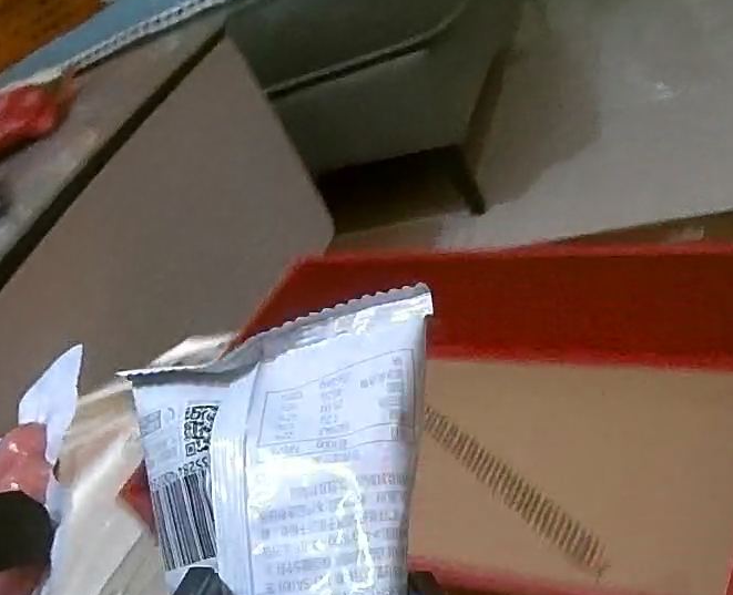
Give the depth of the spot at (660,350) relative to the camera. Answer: 40.3cm.
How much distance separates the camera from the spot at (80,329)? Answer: 62.8cm.
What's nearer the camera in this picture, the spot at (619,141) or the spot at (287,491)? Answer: The spot at (287,491).
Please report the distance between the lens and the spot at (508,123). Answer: 131.5cm.
